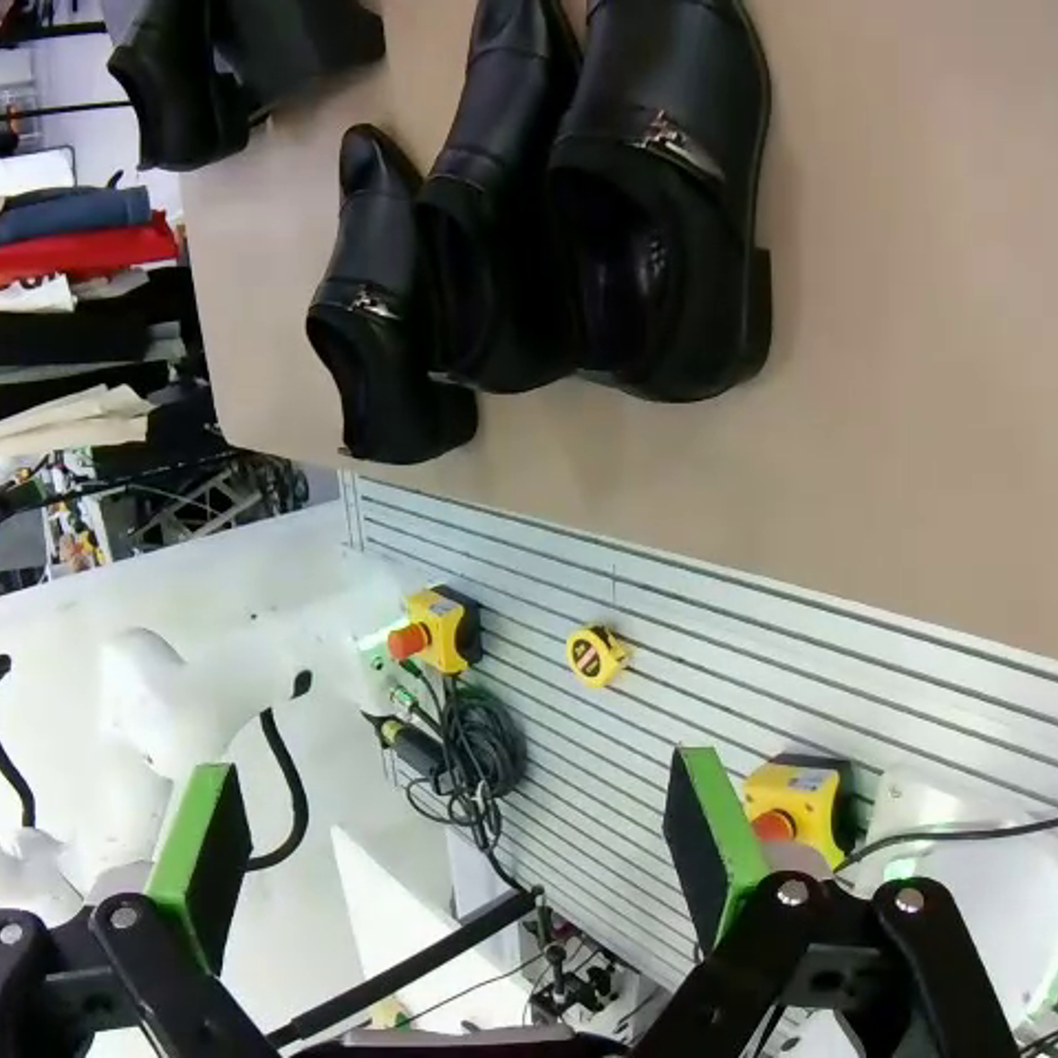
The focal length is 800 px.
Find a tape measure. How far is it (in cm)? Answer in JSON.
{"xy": [598, 655], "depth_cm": 74.9}
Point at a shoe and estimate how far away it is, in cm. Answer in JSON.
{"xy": [406, 417], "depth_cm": 56.7}
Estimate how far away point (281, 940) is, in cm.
204.7
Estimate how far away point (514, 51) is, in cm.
40.1
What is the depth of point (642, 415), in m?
0.472
